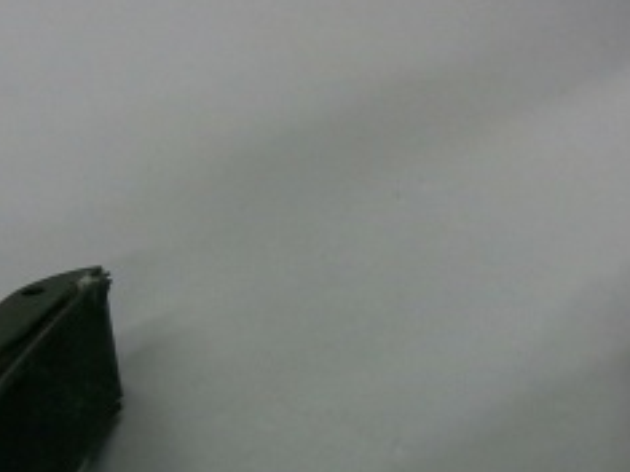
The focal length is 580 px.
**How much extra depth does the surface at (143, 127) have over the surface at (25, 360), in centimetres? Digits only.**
6.0

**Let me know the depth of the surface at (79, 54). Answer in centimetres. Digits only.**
13.7

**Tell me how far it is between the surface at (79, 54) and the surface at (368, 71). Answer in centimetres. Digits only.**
6.6

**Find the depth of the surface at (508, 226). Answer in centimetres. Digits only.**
11.2

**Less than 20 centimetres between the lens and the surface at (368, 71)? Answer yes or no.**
Yes

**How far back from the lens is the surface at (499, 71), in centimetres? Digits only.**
13.0

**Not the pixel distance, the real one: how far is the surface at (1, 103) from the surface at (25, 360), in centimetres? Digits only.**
8.6

